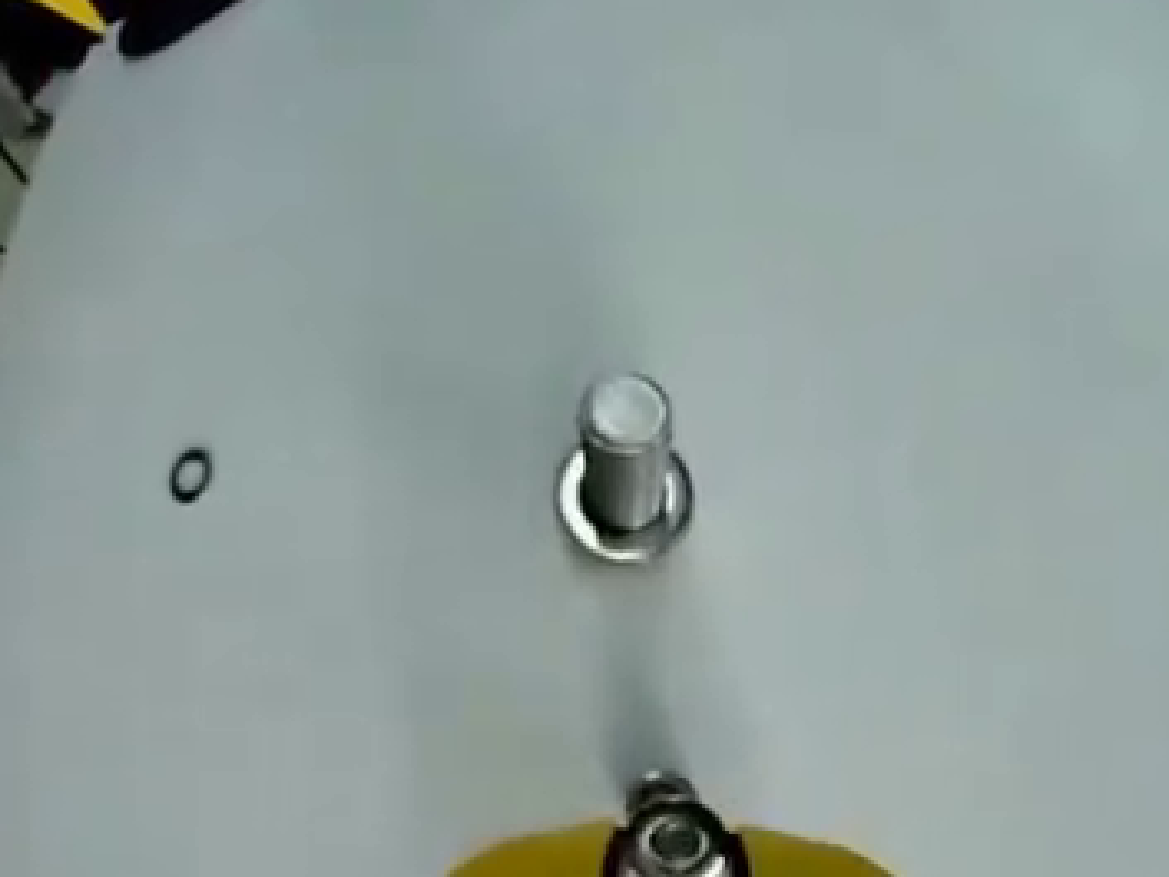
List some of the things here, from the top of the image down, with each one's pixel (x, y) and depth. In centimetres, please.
1. silver metal cylinder: [624, 418]; 13.5 cm
2. small black ring: [190, 474]; 19.9 cm
3. silver metal ring: [634, 547]; 18.0 cm

